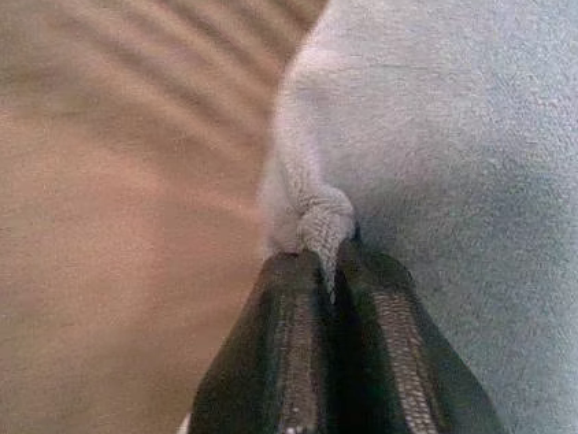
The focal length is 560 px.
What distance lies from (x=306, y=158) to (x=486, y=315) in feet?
0.140

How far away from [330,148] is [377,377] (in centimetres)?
5.3

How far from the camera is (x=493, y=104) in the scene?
107 millimetres

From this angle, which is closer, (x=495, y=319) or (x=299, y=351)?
(x=299, y=351)

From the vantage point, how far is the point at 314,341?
66 mm

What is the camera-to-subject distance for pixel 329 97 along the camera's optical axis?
0.357ft

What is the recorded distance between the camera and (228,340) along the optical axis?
0.073 metres

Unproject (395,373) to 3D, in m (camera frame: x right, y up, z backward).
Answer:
(0.012, -0.017, -0.062)

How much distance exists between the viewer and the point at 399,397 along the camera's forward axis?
6.0 cm

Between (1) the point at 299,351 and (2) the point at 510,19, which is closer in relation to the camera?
(1) the point at 299,351

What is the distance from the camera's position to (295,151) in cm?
10.3

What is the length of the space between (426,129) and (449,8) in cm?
2.7

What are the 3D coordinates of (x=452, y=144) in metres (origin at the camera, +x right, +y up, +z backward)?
(0.031, 0.014, -0.106)

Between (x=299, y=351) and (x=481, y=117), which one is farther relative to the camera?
(x=481, y=117)

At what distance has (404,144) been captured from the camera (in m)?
0.106

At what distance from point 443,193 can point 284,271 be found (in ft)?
0.131

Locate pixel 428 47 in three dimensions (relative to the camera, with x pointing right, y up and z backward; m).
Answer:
(0.028, 0.034, -0.111)

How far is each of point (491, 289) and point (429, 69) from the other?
44mm

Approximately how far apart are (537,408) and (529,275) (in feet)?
0.076

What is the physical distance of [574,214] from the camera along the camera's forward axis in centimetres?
10.5

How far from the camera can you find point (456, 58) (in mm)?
110
